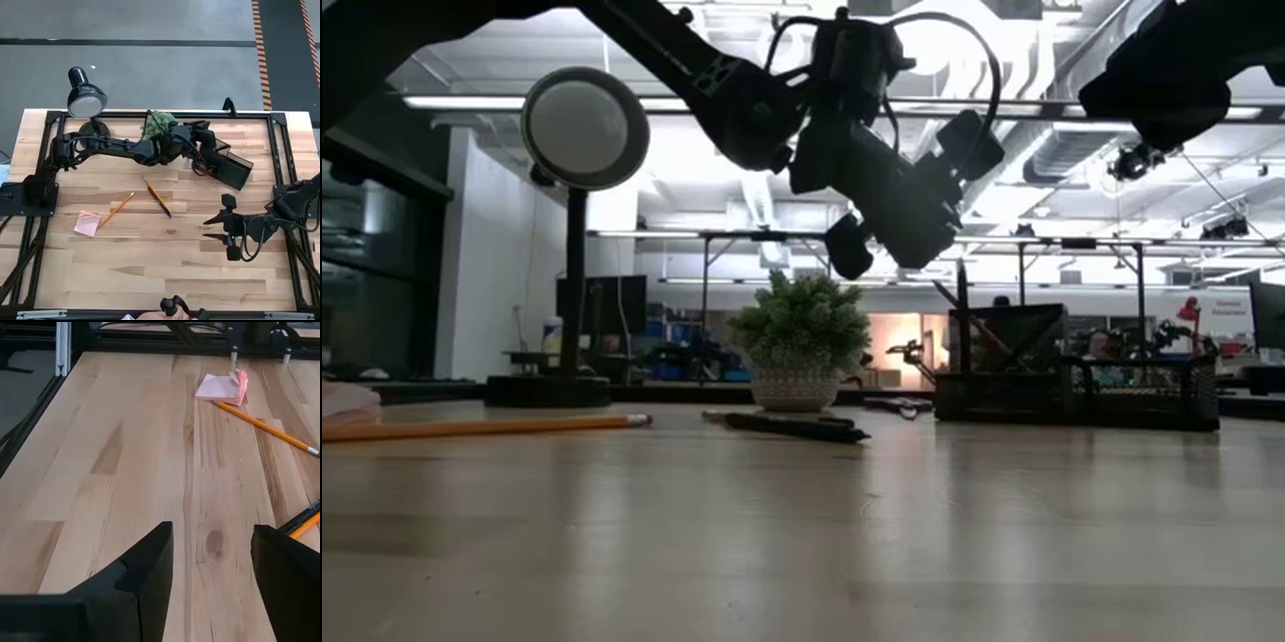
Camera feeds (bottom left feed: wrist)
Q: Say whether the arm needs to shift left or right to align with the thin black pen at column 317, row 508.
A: The side of the gripper that the thin black pen at column 317, row 508 is on is the right.
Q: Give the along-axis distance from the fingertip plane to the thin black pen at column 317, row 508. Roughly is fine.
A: To be level with the thin black pen at column 317, row 508, the gripper must still advance 18 cm.
